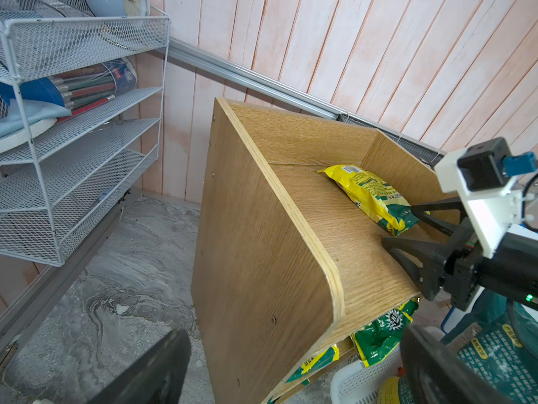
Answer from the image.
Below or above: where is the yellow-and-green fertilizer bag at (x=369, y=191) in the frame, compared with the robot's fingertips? The yellow-and-green fertilizer bag at (x=369, y=191) appears above the robot's fingertips in the frame.
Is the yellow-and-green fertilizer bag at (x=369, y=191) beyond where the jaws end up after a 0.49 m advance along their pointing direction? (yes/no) no
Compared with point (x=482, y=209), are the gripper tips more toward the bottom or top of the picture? The gripper tips are nearer the bottom of the picture than point (x=482, y=209).
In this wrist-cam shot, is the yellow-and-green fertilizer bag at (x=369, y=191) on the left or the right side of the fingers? Compared with the jaws, the yellow-and-green fertilizer bag at (x=369, y=191) is off to the right.
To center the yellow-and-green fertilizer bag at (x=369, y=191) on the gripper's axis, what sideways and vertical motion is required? The in-plane displacement from the gripper axis to the yellow-and-green fertilizer bag at (x=369, y=191) amounts to 0.100 m to the right and 0.032 m down.
